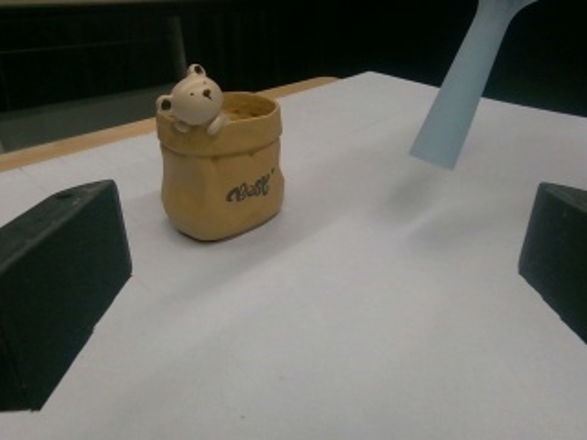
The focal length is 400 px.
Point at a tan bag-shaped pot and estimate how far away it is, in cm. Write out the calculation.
Pixel: (221, 173)
Edges: (217, 82), (222, 238)
Apparent span = sqrt((222 - 217)^2 + (238 - 82)^2) = 156 px
True span ≈ 9.4 cm
Depth = focal length * true span / apparent span = 400 * 9.4 / 156 = 24.1 cm
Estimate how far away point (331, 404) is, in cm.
16.6
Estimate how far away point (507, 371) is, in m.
0.180
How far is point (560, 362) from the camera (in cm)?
18.4
